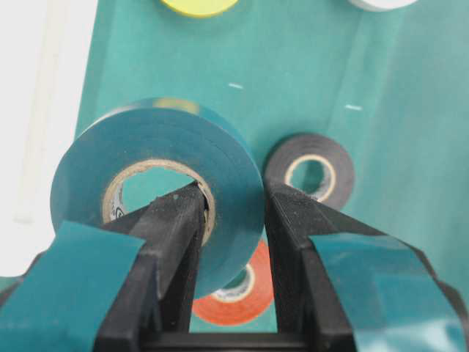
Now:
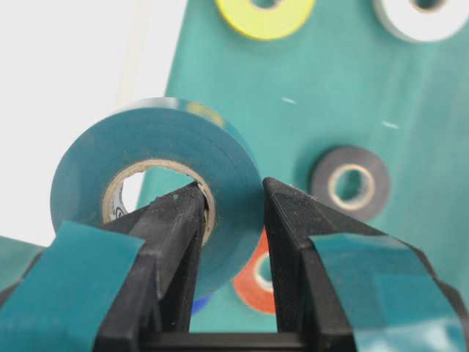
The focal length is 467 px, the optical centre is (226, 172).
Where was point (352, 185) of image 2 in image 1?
[312, 177]
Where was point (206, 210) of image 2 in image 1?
moved
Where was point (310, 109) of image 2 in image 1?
[260, 94]
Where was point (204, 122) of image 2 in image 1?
moved
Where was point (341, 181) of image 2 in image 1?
[300, 174]
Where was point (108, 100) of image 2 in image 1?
[27, 95]
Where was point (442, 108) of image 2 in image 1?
[409, 86]
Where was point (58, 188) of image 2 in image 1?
moved
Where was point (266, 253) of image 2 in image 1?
hidden
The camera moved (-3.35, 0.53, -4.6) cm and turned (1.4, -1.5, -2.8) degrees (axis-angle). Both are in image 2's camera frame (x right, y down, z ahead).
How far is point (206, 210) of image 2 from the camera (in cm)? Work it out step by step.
Same point in image 1: it moved, so can't triangulate
Estimated depth ≈ 15.2 cm
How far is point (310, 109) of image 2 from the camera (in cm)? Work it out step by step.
Same point in image 1: (260, 94)
Lens distortion: small
With the camera's turn undone = (260, 94) rotated by (-1.4, 1.5, 2.8) degrees = (276, 108)
Shift in x = 276 - 310 = -34 px
Pixels from centre = 276 - 226 = 50 px
Depth = (focal length · move right - pixels from centre · move ahead) / shift = (467 · (-3.35) - 50 · (-4.6)) / (-34) = (-1564.45 - (-230)) / (-34) = -1334.45 / (-34) = 39.2 cm
